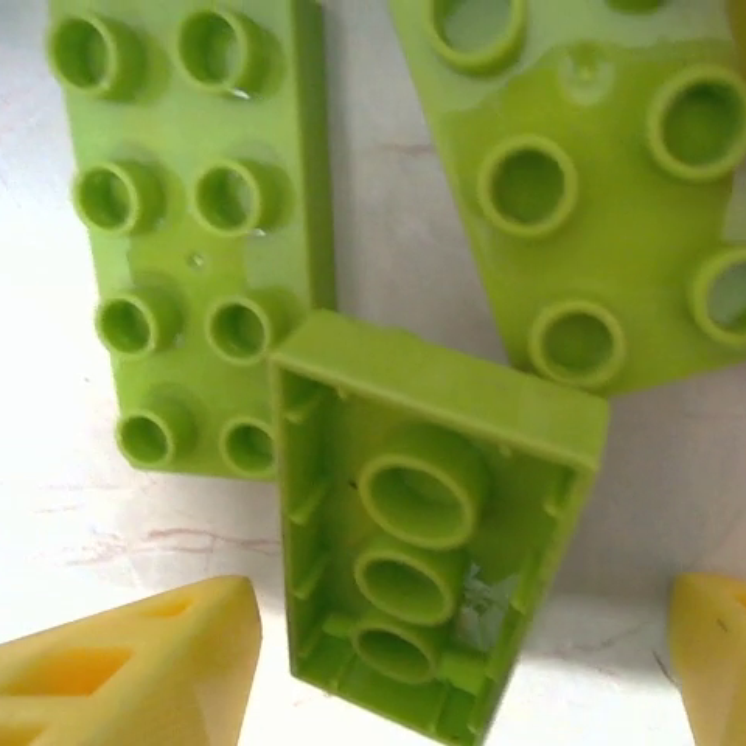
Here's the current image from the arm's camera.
1. If the eight-stud lime brick near 196,233 were knocked straight sideways toward the closer of the photo's left and right edges, which edge would it head for, left or right?
left
2. Should the camera pan right to bring the eight-stud lime brick near 196,233 to the centre of the shot?
no
